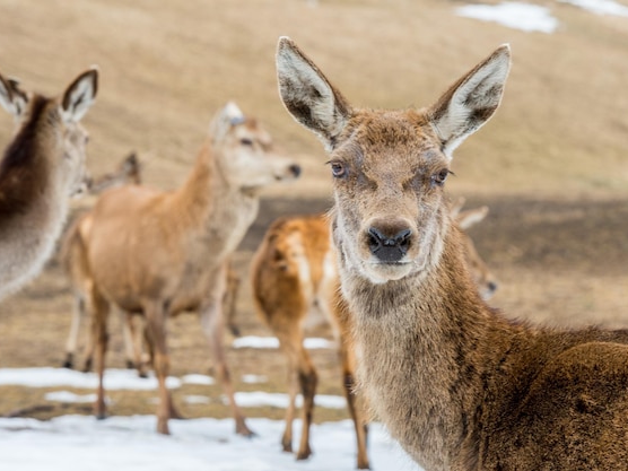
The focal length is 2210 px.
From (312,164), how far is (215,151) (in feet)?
181

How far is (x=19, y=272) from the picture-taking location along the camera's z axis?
1661 cm

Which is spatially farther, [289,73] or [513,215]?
[513,215]

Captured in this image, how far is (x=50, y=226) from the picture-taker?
1731 cm

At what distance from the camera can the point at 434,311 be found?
30.2ft

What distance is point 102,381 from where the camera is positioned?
1943cm

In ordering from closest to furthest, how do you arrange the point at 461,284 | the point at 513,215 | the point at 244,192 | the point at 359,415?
the point at 461,284, the point at 359,415, the point at 244,192, the point at 513,215

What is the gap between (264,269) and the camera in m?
18.2

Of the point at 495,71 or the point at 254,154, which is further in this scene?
the point at 254,154

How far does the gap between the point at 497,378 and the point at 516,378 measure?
117mm

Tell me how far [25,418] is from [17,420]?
0.91m

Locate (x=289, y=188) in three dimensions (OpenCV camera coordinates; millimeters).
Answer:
(-676, -1321, 61442)

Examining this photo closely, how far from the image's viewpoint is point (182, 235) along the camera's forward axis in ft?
62.5

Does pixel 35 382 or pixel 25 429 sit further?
pixel 35 382

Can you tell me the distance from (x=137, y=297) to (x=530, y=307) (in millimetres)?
13632

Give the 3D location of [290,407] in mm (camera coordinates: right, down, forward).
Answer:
(-186, 1379, 17720)

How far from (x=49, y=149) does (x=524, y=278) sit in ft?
65.4

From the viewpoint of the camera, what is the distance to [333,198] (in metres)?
10.2

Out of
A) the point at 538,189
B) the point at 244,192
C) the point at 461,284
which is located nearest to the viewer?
the point at 461,284

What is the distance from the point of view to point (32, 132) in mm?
17746

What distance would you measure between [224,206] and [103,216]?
202 centimetres

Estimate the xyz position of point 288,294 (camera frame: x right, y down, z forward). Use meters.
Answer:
(-0.20, 0.47, 17.66)

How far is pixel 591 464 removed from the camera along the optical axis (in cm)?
774
